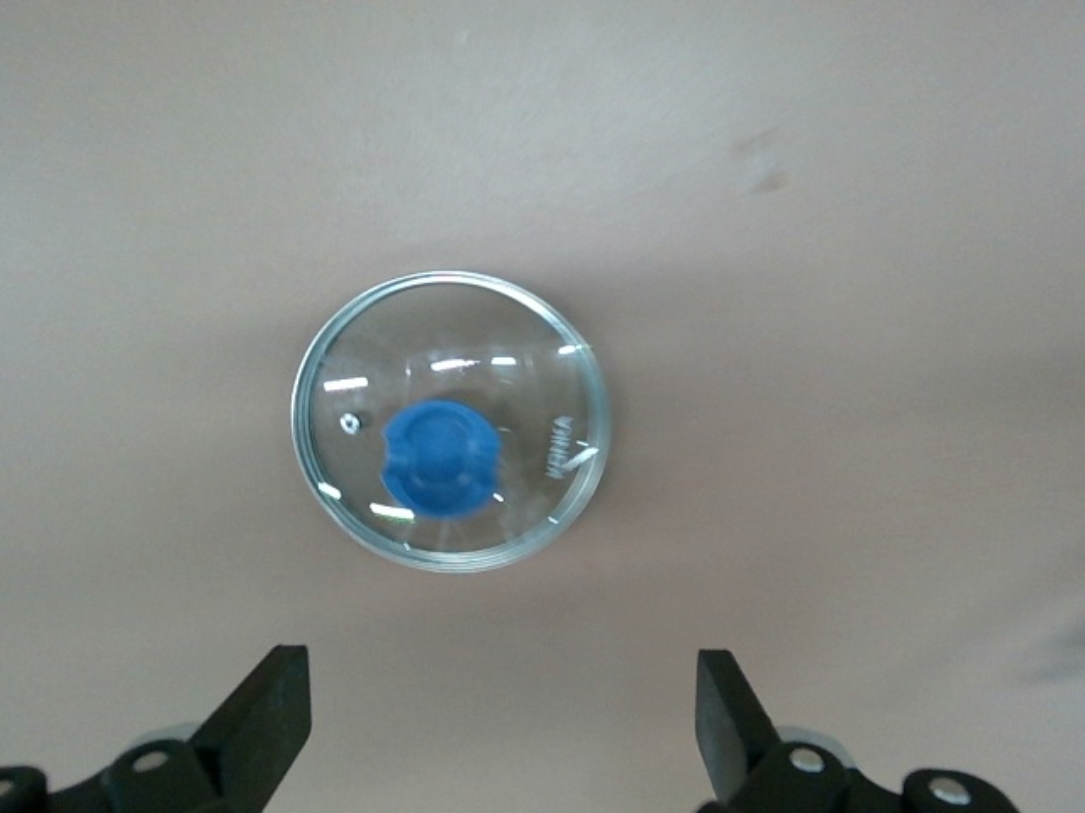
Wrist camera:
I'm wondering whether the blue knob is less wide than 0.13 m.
yes

